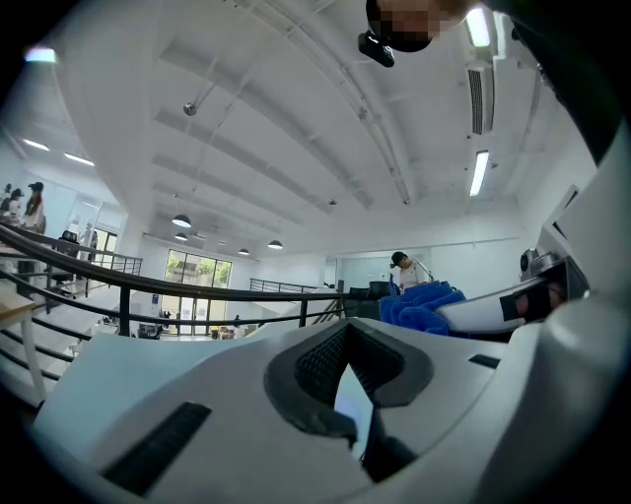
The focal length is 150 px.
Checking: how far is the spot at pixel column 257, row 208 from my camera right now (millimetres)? 5211 mm.
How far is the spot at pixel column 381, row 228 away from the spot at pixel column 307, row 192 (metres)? 2.559 m.
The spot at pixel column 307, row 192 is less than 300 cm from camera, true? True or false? False.
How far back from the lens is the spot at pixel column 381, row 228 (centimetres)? 418.7 cm.
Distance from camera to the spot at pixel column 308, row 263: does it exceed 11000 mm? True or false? False.
